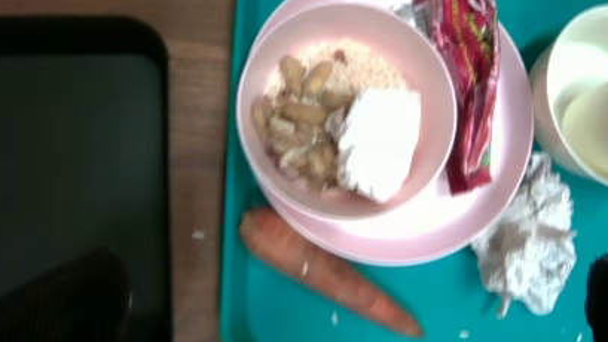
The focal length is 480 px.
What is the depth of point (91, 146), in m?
0.270
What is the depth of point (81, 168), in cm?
26.7
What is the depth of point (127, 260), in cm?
26.4
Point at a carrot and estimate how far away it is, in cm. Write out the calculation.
Position in the image: (277, 246)
Opposite edges: (242, 217), (409, 335)
Size in pixels = sqrt((409 - 242)**2 + (335 - 217)**2) = 204 px
Actual size ~ 11.8 cm
Depth = focal length * actual size / size in pixels = 480 * 11.8 / 204 = 27.8 cm
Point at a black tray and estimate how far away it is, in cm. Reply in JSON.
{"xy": [26, 97], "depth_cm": 26.7}
